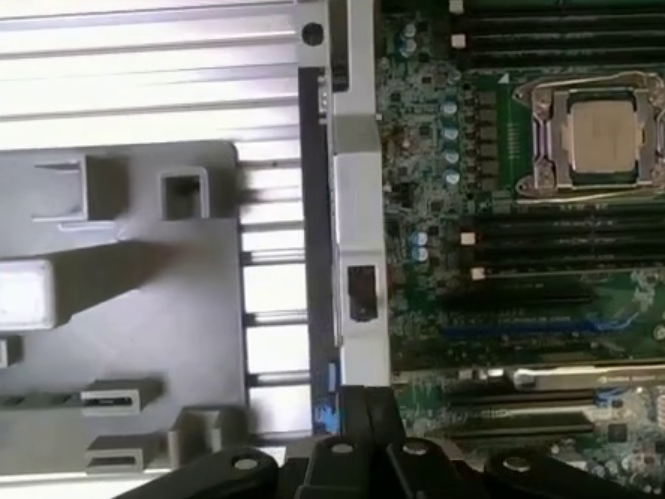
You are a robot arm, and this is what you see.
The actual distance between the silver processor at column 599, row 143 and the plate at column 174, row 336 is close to 28.7 centimeters.
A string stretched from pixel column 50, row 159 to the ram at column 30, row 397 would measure 15.2 centimeters.
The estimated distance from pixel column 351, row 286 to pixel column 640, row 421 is 26.1 centimeters.
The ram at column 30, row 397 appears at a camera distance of 37.0 centimeters.
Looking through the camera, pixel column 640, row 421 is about 37.0 centimeters away.
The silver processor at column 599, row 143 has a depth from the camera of 35.2 centimeters.
